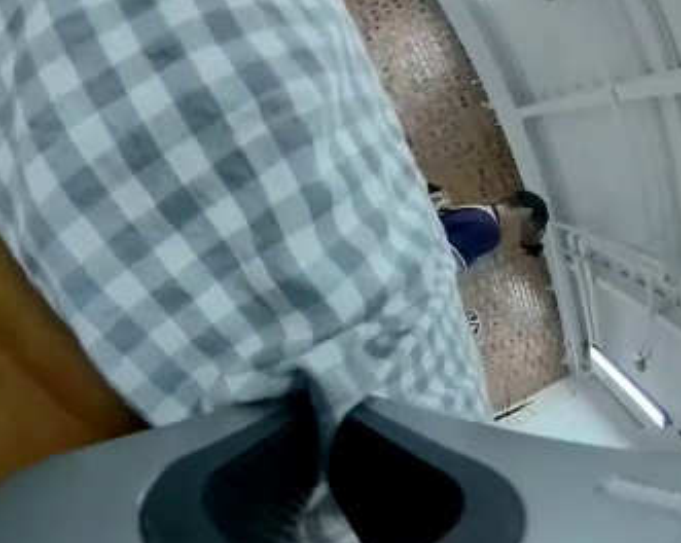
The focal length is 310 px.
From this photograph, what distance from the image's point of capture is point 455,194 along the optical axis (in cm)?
297.0

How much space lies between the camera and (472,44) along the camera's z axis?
2425 millimetres

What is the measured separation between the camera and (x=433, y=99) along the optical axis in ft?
8.637

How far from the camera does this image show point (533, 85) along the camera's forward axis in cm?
256.9

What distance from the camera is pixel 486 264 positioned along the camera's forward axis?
324.8 cm

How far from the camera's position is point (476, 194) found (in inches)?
116.86

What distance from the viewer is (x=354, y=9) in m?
2.312

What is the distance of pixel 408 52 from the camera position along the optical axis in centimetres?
246.8

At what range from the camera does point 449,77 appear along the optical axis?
2.549 meters
